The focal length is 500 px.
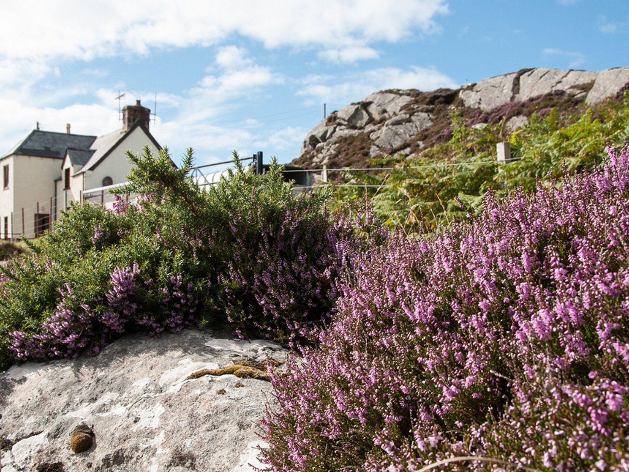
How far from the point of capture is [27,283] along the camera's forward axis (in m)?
4.30

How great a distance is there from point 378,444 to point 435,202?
436 cm

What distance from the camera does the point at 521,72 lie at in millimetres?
41868

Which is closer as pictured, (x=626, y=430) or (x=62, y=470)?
(x=626, y=430)

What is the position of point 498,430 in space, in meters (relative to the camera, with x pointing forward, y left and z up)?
(1.66, -0.61, -0.65)

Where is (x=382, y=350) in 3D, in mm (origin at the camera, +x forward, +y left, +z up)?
(2437, -334, -562)

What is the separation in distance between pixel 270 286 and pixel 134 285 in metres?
1.04

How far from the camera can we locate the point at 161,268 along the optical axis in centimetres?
387

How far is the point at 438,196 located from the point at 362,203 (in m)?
0.97

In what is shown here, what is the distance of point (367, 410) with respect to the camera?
2103 millimetres

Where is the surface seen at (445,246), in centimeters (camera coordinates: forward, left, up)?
(272, -71, -6)

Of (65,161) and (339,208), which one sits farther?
(65,161)

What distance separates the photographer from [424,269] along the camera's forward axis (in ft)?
9.23

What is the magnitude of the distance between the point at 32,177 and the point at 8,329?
3650 cm

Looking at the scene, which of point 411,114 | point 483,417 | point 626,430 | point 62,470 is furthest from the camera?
point 411,114

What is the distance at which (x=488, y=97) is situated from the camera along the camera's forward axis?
1634 inches

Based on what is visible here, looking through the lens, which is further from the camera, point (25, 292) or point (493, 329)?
point (25, 292)

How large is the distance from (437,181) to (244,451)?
4.71m

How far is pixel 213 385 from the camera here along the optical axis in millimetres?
3090

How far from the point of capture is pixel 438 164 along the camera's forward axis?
7.30 m

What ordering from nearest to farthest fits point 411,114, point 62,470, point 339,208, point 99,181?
point 62,470 → point 339,208 → point 99,181 → point 411,114

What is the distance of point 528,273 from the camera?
6.87 feet

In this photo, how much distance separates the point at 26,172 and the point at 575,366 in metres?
40.3
